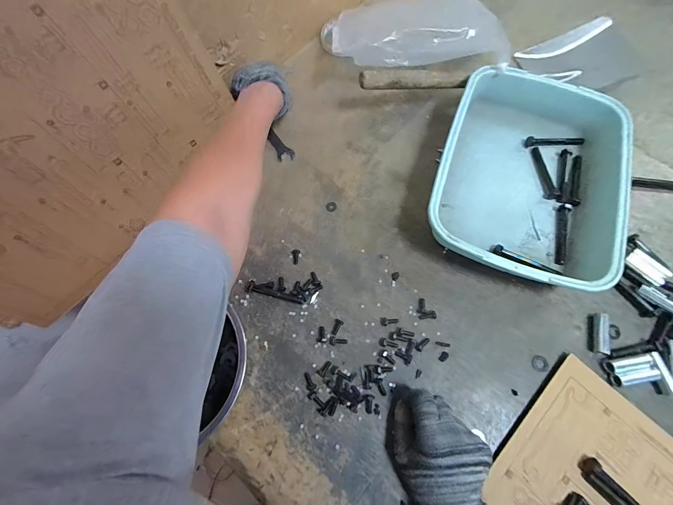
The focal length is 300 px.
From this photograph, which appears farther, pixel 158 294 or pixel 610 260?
pixel 610 260

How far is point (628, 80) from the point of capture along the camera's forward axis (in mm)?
528

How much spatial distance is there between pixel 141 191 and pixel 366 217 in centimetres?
29.9

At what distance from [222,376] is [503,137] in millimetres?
537

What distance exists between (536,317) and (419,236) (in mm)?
180

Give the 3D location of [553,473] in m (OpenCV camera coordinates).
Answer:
(0.237, 0.242, 0.326)

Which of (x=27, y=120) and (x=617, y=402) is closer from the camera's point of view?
(x=27, y=120)

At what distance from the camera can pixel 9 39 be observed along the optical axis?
26.4 centimetres

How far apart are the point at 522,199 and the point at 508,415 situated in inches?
11.81

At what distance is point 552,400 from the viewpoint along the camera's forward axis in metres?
0.350

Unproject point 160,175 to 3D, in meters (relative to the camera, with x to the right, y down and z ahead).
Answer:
(-0.230, -0.101, 0.390)

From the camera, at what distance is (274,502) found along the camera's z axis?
32.2cm

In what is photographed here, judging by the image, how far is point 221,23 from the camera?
0.424 metres

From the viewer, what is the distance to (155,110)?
1.169 ft

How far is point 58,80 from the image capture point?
0.293 meters

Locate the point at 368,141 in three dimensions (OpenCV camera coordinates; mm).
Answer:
(53, -182, 492)

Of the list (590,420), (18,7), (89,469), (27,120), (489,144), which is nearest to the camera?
(89,469)

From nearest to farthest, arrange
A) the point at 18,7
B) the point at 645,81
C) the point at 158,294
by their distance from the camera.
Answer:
the point at 158,294
the point at 18,7
the point at 645,81

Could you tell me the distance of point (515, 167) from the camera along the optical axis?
0.468 meters

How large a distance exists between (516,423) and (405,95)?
0.516 meters

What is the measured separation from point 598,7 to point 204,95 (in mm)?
844

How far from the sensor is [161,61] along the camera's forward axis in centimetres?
34.3
